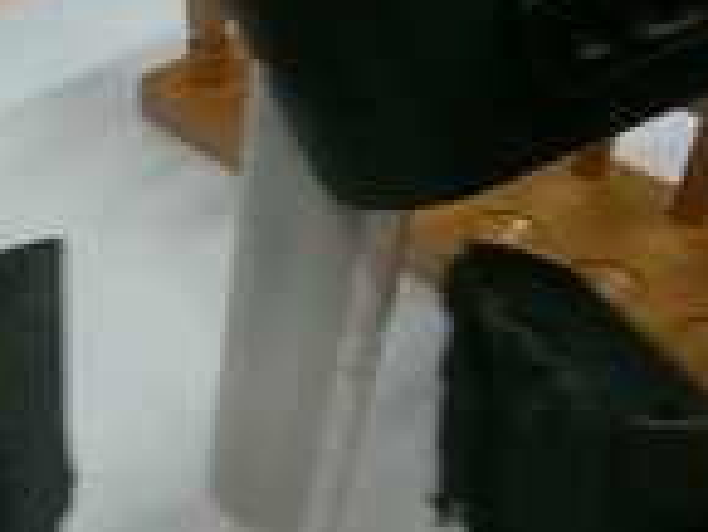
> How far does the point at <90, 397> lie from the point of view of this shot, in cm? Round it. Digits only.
26
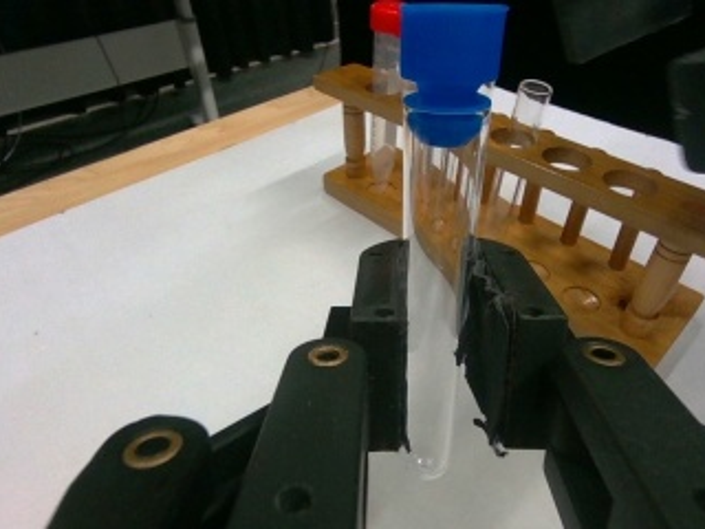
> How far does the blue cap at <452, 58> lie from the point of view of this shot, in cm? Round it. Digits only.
6
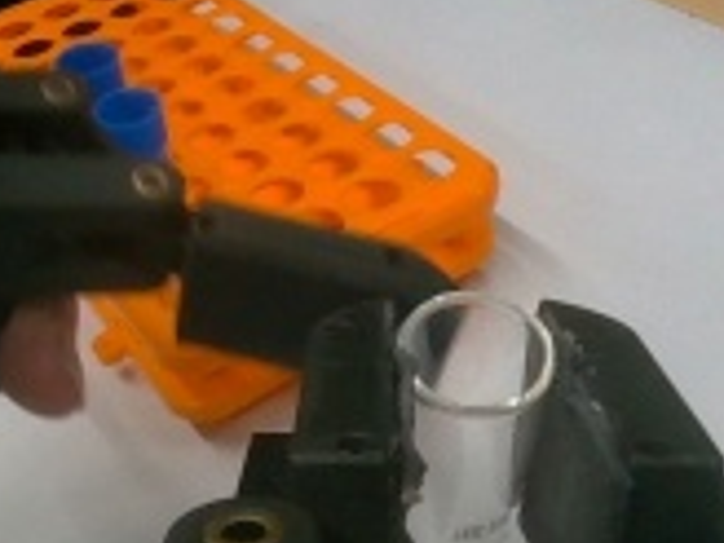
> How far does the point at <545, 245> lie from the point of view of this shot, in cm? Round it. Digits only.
35
